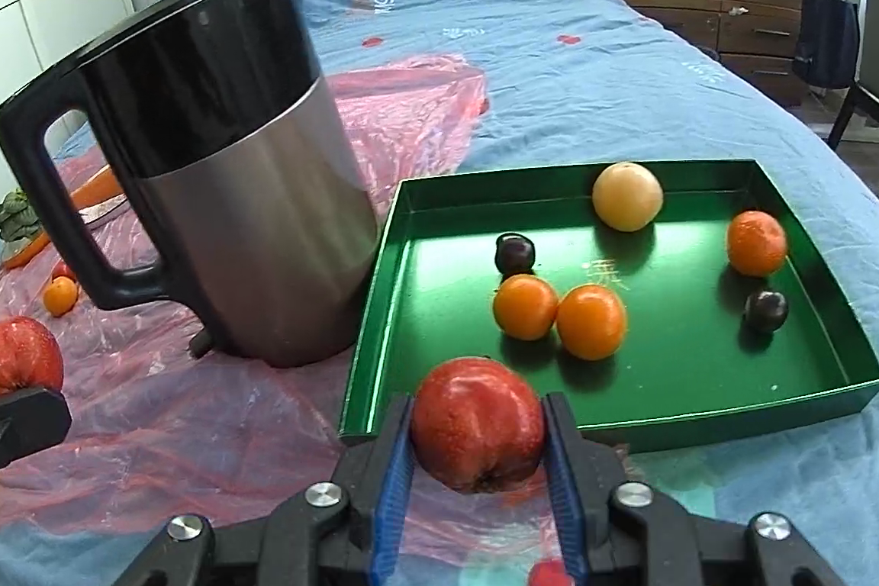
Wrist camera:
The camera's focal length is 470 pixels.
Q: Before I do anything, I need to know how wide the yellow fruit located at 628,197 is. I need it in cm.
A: 5.0
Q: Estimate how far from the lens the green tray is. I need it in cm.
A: 24.3
